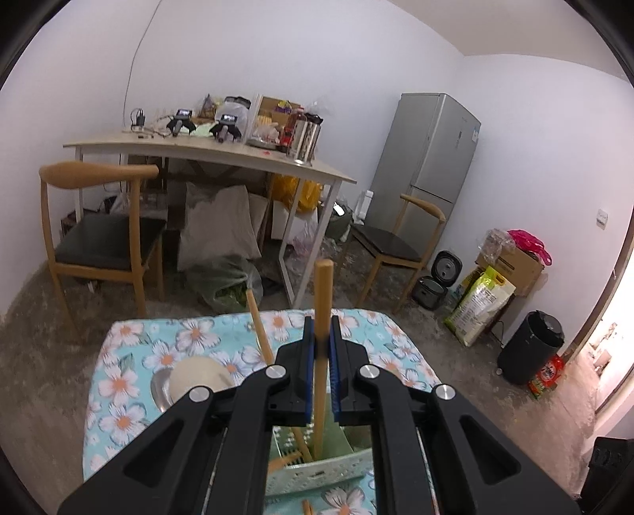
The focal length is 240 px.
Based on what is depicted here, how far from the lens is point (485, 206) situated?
1.778 m

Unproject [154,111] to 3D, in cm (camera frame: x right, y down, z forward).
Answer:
(-136.2, -129.9, 138.2)

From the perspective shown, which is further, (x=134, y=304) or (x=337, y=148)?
(x=337, y=148)

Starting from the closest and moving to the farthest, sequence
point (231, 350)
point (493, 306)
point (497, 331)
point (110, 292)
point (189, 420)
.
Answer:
1. point (189, 420)
2. point (231, 350)
3. point (110, 292)
4. point (493, 306)
5. point (497, 331)

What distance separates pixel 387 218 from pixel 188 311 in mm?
1734

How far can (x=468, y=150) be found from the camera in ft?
5.654

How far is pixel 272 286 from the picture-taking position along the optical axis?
1.372m

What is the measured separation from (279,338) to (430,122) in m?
2.000

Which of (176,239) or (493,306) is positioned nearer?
(176,239)

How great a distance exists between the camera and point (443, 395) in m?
0.063

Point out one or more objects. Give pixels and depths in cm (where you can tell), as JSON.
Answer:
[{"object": "basket", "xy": [317, 472], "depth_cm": 14.1}, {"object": "grey fridge", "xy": [428, 159], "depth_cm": 167.5}, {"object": "black bin", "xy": [531, 349]}, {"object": "wooden chopstick", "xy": [321, 357], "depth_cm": 10.6}, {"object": "cluttered table", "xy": [206, 155], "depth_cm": 70.7}]

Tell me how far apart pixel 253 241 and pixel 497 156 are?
2225 millimetres

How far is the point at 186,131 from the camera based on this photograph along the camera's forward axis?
1.054 m

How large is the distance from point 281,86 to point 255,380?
2.196 meters

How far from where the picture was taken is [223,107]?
1174 mm

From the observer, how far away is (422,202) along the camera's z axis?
56.35 inches

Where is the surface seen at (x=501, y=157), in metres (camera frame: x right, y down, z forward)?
(1.672, -0.993, 1.565)

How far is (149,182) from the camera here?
1253 mm
